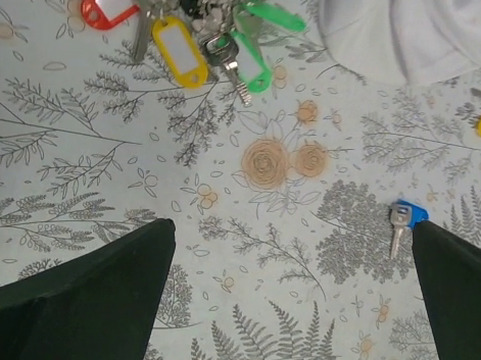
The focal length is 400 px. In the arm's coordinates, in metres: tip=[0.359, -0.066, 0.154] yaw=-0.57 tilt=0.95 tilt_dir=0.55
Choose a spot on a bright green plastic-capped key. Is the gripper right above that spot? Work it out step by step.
Bright green plastic-capped key: pixel (253, 70)
Going straight down, the gripper lands at: (182, 194)
Error right in the picture ≈ 0.051 m
Error up in the picture ≈ 0.089 m
Picture right, in the arm's axes = (cos(yaw), sin(yaw)) = (cos(-0.57), sin(-0.57)) = (0.842, -0.540)
Picture up, in the arm's axes = (-sin(yaw), cos(yaw)) = (0.540, 0.842)
Move = error right × picture right + error up × picture up = 0.051 × (0.842, -0.540) + 0.089 × (0.540, 0.842) = (0.091, 0.047) m
Target = tip + move = (0.359, -0.066) + (0.091, 0.047) = (0.450, -0.019) m
Distance to move = √(0.091² + 0.047²) = 0.102 m
Lined up (within 0.02 m)? 0.102 ≥ 0.02, so no
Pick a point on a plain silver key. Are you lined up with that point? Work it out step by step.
Plain silver key: pixel (401, 213)
Going straight down, the gripper lands at: (182, 194)
Error right in the picture ≈ 0.202 m
Error up in the picture ≈ -0.027 m
Picture right, in the arm's axes = (cos(yaw), sin(yaw)) = (cos(-0.57), sin(-0.57)) = (0.842, -0.540)
Picture up, in the arm's axes = (-sin(yaw), cos(yaw)) = (0.540, 0.842)
Move = error right × picture right + error up × picture up = 0.202 × (0.842, -0.540) + (-0.027) × (0.540, 0.842) = (0.156, -0.132) m
Target = tip + move = (0.359, -0.066) + (0.156, -0.132) = (0.515, -0.198) m
Distance to move = √(0.156² + (-0.132)²) = 0.204 m
Lined up (within 0.02 m)? 0.204 ≥ 0.02, so no
